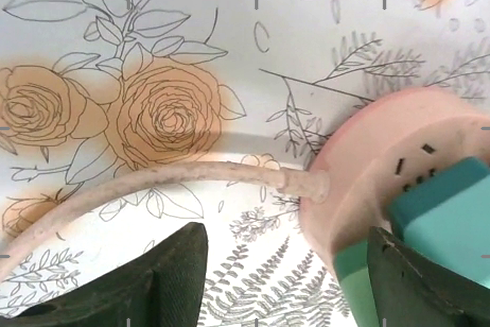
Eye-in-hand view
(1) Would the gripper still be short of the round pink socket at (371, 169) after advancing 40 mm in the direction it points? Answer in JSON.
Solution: {"value": false}
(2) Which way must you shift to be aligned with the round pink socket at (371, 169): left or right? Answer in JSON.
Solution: {"value": "right"}
